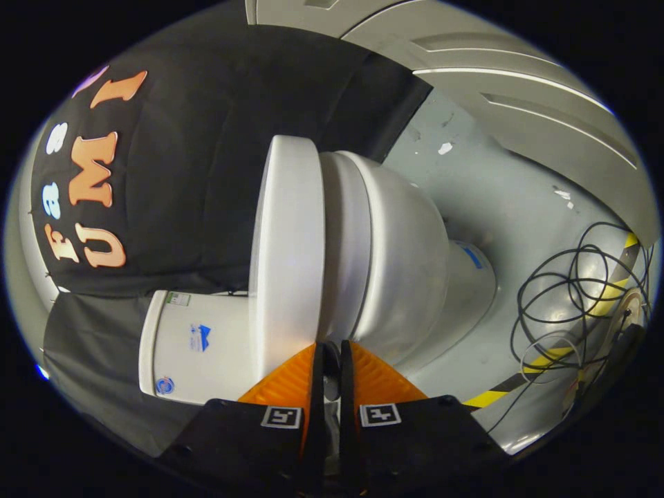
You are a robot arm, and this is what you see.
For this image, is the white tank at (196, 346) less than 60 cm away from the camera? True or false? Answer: True.
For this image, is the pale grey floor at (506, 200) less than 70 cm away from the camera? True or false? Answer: True.
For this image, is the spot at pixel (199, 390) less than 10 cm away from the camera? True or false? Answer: False.
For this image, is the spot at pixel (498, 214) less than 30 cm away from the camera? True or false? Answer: False.
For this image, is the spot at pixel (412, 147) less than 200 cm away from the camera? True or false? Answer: True.
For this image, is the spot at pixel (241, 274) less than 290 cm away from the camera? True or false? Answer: True.
